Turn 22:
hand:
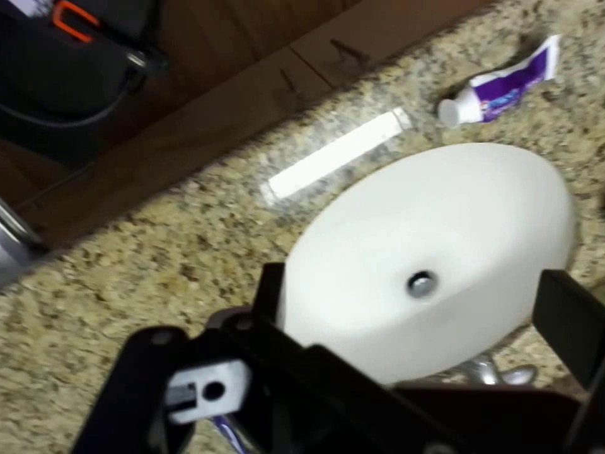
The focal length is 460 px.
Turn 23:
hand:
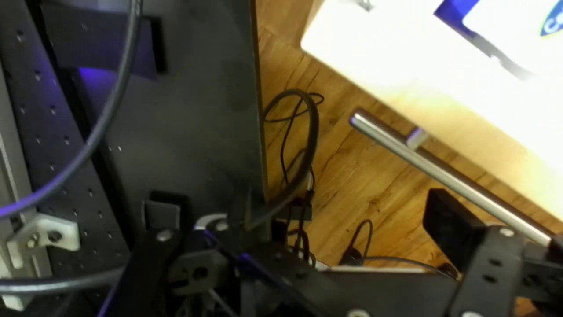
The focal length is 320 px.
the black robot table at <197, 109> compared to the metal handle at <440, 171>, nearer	metal handle
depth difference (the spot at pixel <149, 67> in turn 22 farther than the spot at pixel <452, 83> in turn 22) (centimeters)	8.6
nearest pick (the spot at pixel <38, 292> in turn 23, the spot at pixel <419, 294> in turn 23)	spot at pixel <419, 294> in turn 23
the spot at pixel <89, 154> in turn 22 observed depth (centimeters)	59.3
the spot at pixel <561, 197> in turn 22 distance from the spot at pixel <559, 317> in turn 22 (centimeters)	50.1
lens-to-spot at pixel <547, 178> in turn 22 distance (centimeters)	55.6
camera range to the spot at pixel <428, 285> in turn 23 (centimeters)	9.1
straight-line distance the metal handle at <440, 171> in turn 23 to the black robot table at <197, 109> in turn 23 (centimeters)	16.4
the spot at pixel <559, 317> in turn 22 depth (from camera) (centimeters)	14.1
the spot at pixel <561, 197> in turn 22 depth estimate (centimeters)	57.1
